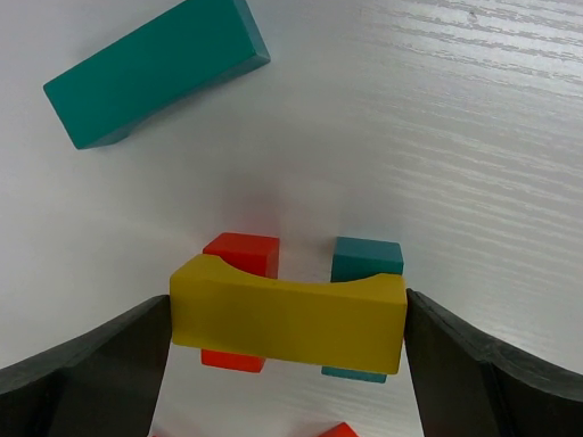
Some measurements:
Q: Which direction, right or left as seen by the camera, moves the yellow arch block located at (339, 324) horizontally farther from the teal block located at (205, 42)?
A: right
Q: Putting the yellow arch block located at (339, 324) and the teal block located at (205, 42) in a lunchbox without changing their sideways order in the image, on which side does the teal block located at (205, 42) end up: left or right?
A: left
